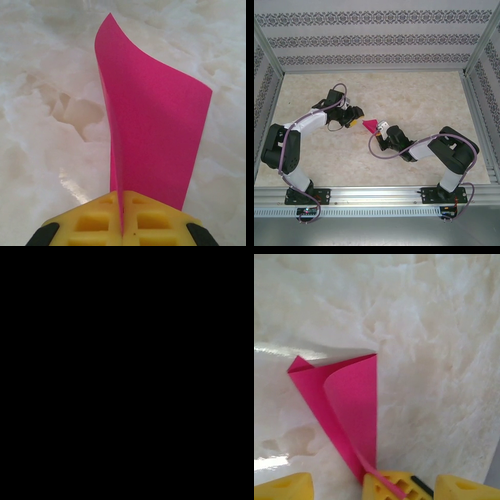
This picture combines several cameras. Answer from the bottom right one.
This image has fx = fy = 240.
(1) For alignment with the paper located at 349,398, what lateral step should the arm take? Use centimeters. Return JSON. Count right as positive.
Solution: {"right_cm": -2.0}
(2) What advance is still needed to bring the fingertips level with the paper located at 349,398? Use centimeters. Return JSON.
Solution: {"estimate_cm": 10.6}
